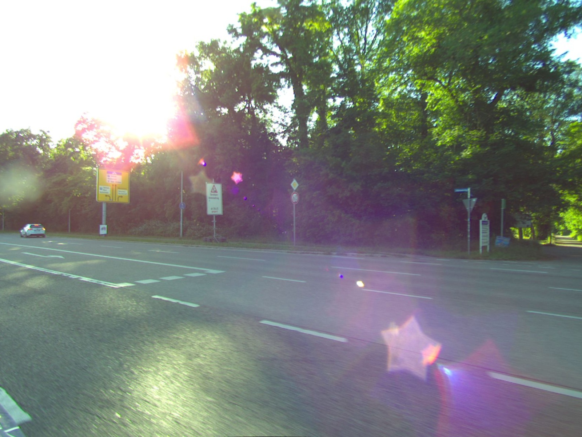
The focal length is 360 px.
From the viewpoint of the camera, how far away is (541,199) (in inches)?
834

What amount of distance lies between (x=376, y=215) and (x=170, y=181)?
24.6m

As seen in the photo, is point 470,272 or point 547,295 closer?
point 547,295

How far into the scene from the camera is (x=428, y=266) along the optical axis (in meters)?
12.7

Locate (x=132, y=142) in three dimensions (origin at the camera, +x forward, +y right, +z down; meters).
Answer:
(51.81, -23.15, -10.81)

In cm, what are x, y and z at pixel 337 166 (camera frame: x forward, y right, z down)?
(2107, 264, -293)

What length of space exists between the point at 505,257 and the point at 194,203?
24151 mm

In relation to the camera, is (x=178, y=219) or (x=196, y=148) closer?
(x=196, y=148)

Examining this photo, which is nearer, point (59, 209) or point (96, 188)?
point (96, 188)

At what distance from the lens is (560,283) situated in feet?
30.4

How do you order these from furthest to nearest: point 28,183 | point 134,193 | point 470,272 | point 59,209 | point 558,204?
point 28,183 > point 59,209 > point 134,193 > point 558,204 > point 470,272

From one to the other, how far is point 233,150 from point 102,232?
26965mm

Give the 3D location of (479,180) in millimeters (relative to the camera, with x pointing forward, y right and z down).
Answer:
(20953, 10490, -2044)

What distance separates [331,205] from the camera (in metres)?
23.1

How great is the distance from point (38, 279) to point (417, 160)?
19.8 meters

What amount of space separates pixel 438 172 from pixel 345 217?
227 inches

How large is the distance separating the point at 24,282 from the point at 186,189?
31094mm

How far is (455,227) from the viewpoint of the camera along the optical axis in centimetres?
2120

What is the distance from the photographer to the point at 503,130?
26.5m

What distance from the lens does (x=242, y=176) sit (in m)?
30.5

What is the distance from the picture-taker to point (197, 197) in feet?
109

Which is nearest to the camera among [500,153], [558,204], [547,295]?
[547,295]

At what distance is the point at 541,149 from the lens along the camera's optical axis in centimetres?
2321
